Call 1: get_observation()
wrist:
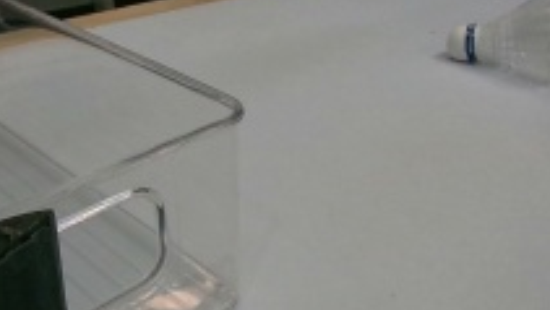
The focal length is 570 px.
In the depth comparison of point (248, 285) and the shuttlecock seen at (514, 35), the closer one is point (248, 285).
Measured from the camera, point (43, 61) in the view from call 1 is 10.0 inches away.
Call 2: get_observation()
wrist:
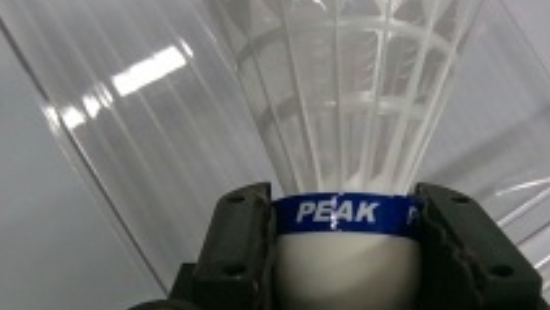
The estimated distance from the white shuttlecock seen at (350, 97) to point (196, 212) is 4.4 inches.
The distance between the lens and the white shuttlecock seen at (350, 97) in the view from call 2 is 3.6 inches.
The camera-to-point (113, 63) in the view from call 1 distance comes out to 8.3 inches.
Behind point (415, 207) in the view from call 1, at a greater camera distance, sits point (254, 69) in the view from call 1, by 5.5 inches.
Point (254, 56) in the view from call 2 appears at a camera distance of 3.7 inches.
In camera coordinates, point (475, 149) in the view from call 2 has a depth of 8.0 inches.
